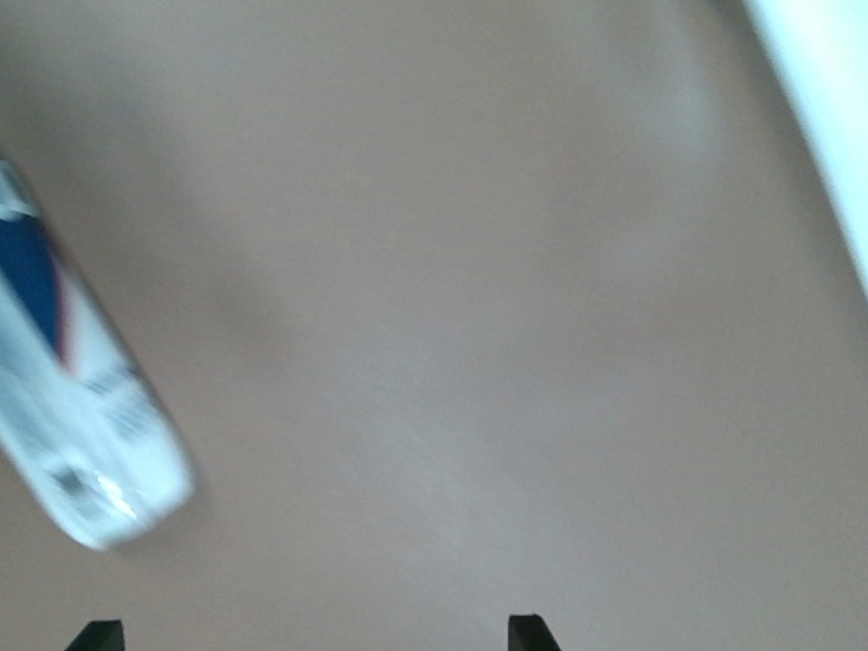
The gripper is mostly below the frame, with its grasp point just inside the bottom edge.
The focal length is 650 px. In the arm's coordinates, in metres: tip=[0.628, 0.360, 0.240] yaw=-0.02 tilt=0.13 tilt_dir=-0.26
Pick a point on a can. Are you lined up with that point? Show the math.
Can: at (12, 328)
Where the gripper would land: (288, 431)
Error right in the picture: about -0.119 m
Error up in the picture: about 0.070 m
Picture right, in the arm's axes = (cos(yaw), sin(yaw)) = (cos(-0.02), sin(-0.02)) = (1.000, -0.020)
Picture up, in the arm's axes = (-sin(yaw), cos(yaw)) = (0.020, 1.000)
Move = error right * picture right + error up * picture up = -0.119 * (1.000, -0.020) + 0.070 * (0.020, 1.000) = (-0.118, 0.072) m
Target = tip + move = (0.628, 0.360) + (-0.118, 0.072) = (0.510, 0.432) m
Length of the move = sqrt((-0.118)^2 + 0.072^2) = 0.138 m
Lined up (within 0.02 m)? 0.138 >= 0.02, so no
